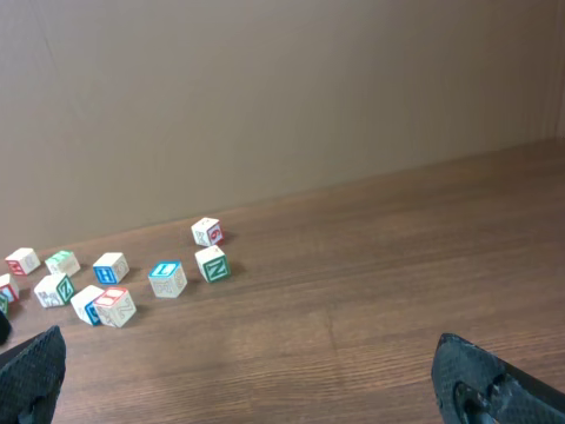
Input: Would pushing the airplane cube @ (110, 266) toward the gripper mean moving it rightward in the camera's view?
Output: yes
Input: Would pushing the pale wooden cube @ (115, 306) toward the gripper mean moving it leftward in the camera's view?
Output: no
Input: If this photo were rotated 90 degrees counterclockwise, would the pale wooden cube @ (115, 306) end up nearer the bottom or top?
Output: bottom
